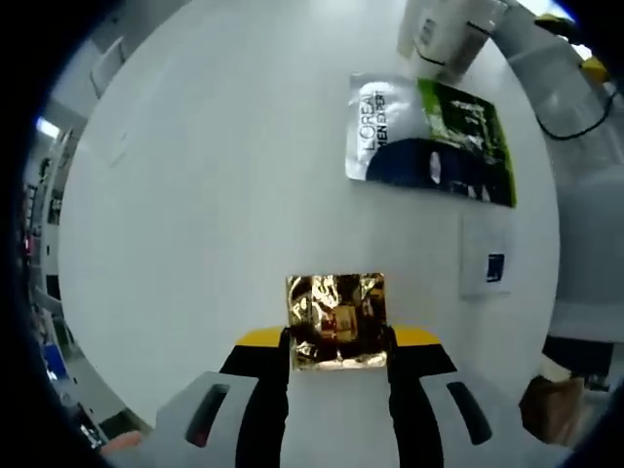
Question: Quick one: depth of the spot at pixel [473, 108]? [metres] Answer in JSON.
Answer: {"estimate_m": 0.135}

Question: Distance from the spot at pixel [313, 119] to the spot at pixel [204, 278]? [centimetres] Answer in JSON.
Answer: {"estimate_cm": 15.2}

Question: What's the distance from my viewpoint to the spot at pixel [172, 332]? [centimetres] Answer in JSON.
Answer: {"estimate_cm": 13.7}

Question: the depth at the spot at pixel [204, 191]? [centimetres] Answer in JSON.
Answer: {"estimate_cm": 14.3}

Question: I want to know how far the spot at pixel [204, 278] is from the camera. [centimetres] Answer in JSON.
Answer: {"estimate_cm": 13.9}

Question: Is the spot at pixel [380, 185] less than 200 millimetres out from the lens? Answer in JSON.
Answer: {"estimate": true}

